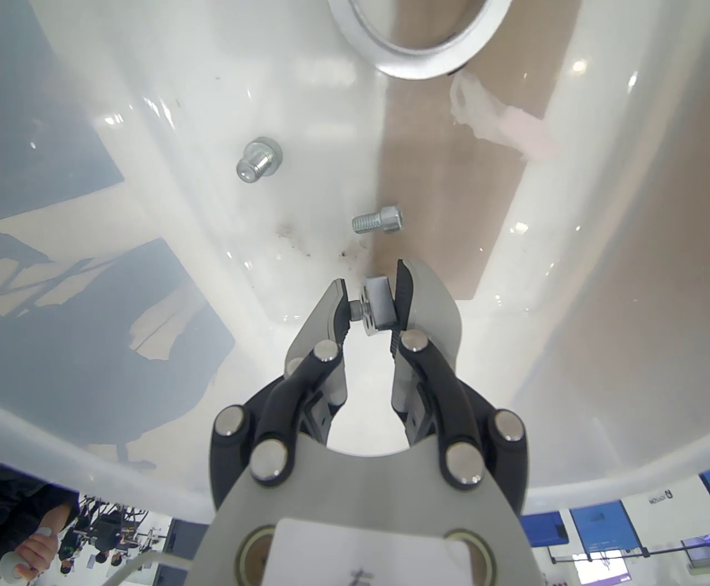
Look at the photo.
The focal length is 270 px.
Measured from the camera, the small bolt located at (390, 219) is 0.11 metres away.
The distance between the lens and the translucent bin located at (610, 277) is 0.14 metres.
Looking through the camera, pixel (483, 325) is about 0.18 metres away.
Pixel (444, 199) is at a depth of 0.12 metres.
Of pixel (547, 333) and pixel (626, 257), nearest the camera position is pixel (626, 257).
